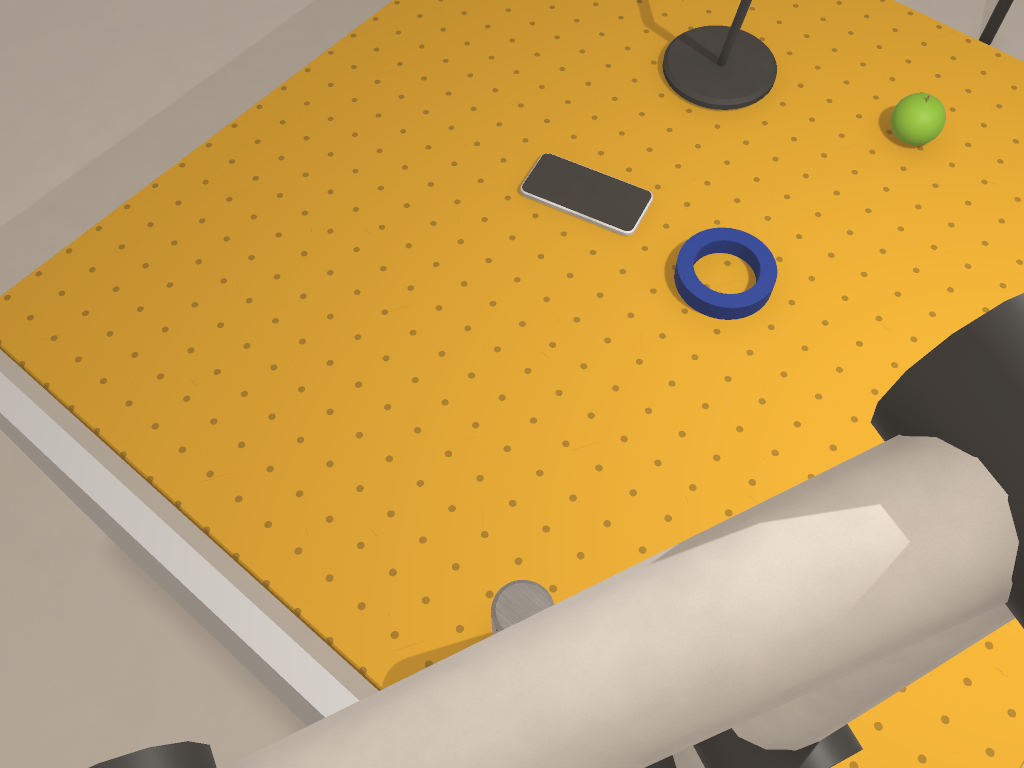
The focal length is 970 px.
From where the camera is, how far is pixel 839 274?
1.130 meters

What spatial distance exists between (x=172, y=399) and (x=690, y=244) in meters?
0.604

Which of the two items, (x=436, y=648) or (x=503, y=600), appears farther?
(x=436, y=648)

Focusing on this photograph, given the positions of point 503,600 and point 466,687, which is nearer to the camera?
point 466,687

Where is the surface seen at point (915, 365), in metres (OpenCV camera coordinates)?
(0.165, -0.008, 0.399)

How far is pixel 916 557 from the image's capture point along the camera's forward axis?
37.8 centimetres

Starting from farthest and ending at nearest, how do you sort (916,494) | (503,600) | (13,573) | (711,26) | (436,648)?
1. (13,573)
2. (711,26)
3. (436,648)
4. (503,600)
5. (916,494)

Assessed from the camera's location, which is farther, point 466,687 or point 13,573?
point 13,573

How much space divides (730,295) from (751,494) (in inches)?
9.12

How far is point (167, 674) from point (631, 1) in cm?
122.1

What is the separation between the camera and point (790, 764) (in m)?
0.640

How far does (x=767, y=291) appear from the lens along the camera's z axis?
1089 millimetres

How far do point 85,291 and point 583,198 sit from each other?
23.38 inches

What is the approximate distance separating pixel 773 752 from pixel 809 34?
102.5 centimetres

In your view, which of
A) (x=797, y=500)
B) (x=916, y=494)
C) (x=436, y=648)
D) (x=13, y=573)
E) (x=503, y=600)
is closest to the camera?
(x=916, y=494)

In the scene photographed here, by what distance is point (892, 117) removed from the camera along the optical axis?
1.212m

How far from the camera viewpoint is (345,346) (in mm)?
1085

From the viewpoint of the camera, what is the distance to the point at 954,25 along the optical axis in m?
2.234

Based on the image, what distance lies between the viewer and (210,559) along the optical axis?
1.602 meters

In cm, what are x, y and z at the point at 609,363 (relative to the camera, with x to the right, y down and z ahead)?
(10.7, -2.3, 107.1)

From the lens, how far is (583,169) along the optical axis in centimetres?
120.2

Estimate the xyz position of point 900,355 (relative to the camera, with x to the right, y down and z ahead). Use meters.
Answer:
(0.429, -0.031, 1.074)

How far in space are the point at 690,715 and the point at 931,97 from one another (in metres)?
1.029
